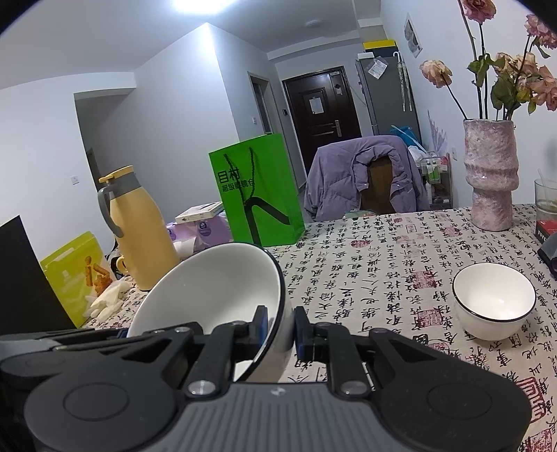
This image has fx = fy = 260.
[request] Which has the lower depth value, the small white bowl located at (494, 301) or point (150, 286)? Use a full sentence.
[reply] Of the small white bowl located at (494, 301) and point (150, 286), the camera is closer to the small white bowl located at (494, 301).
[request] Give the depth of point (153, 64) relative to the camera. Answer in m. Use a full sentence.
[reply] Point (153, 64) has a depth from the camera of 2.5 metres.
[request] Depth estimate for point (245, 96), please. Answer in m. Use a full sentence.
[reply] Looking through the camera, point (245, 96) is about 3.0 metres away.
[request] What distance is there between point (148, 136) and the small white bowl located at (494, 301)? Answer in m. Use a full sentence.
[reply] The distance of point (148, 136) from the small white bowl located at (494, 301) is about 3.9 metres.
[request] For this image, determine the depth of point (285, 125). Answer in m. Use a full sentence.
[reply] The range from the camera to point (285, 125) is 4.3 metres.
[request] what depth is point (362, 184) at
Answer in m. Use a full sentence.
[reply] The z-distance from the camera to point (362, 184) is 1.2 metres.
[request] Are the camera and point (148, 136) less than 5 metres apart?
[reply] Yes
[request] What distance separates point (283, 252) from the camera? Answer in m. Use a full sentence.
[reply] From the look of it, point (283, 252) is 0.6 metres from the camera.
